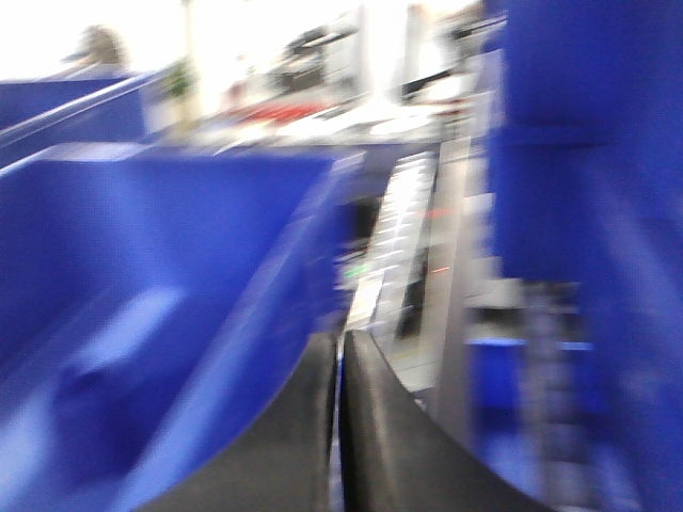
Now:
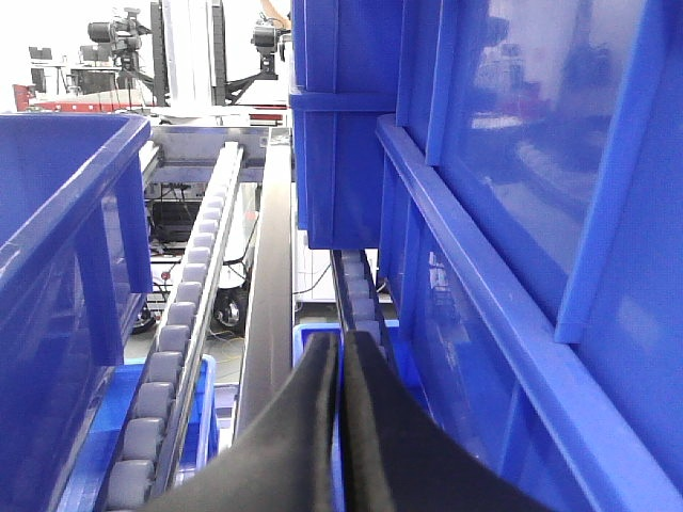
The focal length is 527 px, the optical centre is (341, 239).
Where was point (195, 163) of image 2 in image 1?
[386, 173]
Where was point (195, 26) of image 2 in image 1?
[389, 28]
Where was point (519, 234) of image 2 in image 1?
out of view
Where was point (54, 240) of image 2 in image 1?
[291, 285]
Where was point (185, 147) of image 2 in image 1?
[377, 158]
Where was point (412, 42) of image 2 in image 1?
[635, 80]
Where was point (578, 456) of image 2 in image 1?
out of view
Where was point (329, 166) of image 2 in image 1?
[527, 198]
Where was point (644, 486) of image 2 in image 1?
out of view
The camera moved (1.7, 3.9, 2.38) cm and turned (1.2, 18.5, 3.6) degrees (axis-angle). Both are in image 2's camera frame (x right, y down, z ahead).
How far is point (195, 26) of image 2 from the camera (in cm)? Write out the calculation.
Same point in image 1: (389, 28)
Lens distortion: small
Without the rotation = (389, 28) rotated by (-1.2, -18.5, -3.6) degrees = (203, 38)
Parallax in y = 38 - 26 = 12 px
Pixels from centre = 38 - 239 = -201 px
Depth = (focal length * move down - pixels from centre * move ahead) / parallax = (527 * 3.9 - (-201) * 2.38) / 12 = (2055.3 - (-478.38)) / 12 = 2533.68 / 12 = 211.1 cm
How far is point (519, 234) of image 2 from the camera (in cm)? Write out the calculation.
Same point in image 1: out of view, so can't triangulate
Estimated depth ≈ 24.6 cm
